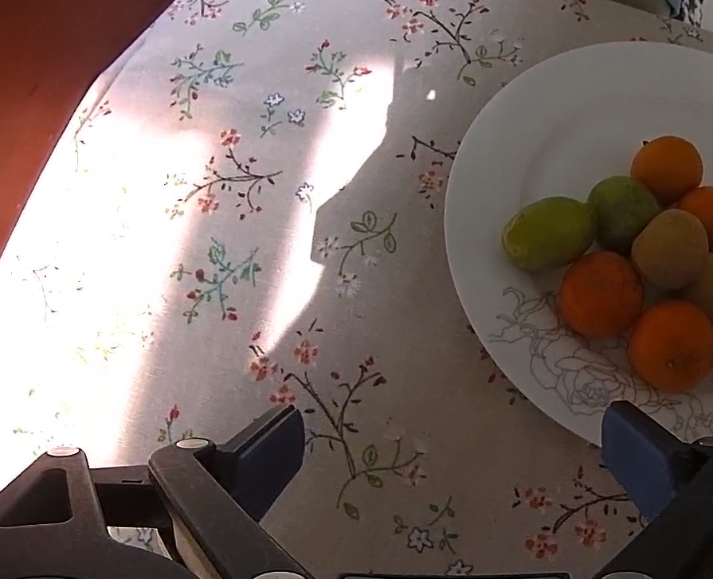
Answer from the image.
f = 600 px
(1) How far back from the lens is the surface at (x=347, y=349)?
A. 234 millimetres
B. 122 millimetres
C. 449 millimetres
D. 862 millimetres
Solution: A. 234 millimetres
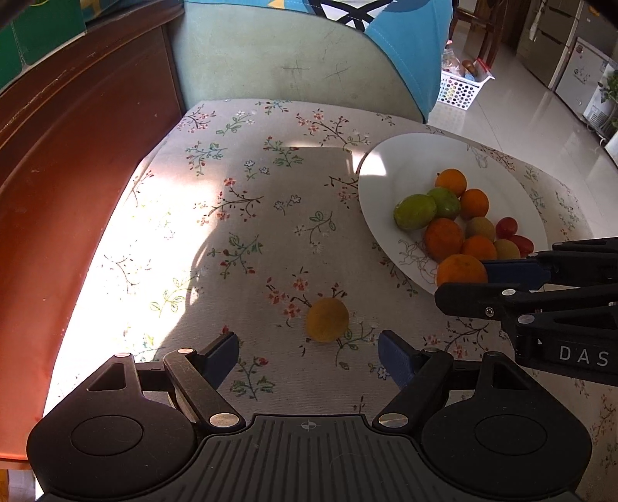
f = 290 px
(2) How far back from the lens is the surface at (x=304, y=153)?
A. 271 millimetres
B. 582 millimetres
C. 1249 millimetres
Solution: A. 271 millimetres
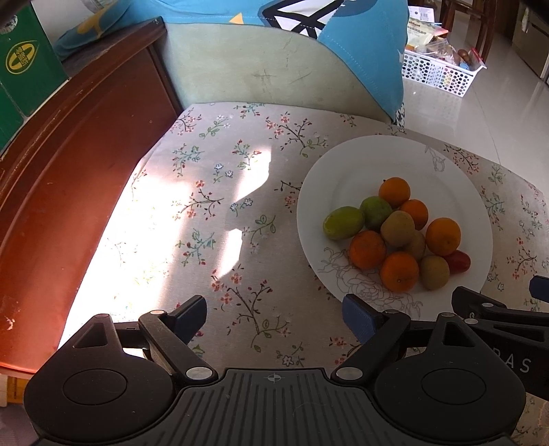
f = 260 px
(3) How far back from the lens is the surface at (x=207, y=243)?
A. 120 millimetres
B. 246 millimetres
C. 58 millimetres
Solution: B. 246 millimetres
